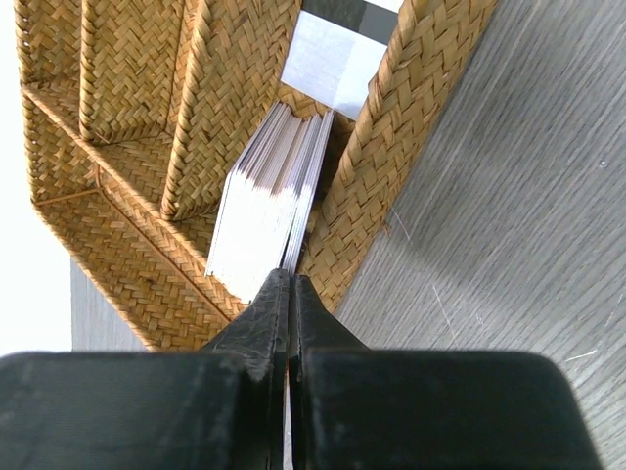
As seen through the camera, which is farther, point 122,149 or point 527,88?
point 122,149

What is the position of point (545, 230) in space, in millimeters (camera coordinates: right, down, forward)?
(92, -2, 170)

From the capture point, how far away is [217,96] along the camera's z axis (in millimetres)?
198

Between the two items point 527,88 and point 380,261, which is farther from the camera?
point 380,261

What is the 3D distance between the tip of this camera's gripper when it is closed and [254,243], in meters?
0.023

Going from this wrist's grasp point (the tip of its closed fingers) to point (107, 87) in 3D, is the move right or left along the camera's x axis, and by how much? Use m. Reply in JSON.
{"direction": "left", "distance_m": 0.115}

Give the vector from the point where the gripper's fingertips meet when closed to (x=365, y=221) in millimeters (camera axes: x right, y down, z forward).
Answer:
(31, -23, 35)

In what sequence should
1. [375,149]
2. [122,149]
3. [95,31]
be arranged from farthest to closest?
[122,149] > [95,31] > [375,149]

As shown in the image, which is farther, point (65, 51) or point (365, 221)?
point (65, 51)

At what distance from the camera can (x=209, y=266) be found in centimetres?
17.9

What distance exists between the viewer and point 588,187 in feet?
0.517

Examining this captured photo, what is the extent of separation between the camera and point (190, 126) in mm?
196

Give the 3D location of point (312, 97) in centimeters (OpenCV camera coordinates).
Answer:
(-0.1, -7.0, 21.7)

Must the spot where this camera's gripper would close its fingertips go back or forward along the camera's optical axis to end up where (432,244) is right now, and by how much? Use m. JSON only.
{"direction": "forward", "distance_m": 0.052}

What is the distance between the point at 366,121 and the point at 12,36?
0.339 meters

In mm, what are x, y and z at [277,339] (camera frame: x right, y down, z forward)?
(-7, 22, 87)

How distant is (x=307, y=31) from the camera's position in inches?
8.16

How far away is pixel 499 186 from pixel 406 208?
43 millimetres

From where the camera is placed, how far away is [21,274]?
46.0 centimetres

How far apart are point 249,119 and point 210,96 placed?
3.5cm

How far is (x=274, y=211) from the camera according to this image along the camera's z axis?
6.01 inches

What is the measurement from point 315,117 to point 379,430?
0.183 meters

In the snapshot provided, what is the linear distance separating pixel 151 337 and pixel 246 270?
6.07 inches

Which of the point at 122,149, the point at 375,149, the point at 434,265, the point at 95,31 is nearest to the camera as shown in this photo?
the point at 375,149

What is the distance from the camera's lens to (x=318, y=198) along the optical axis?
0.531ft

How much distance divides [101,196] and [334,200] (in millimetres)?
305

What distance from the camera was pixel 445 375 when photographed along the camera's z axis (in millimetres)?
34
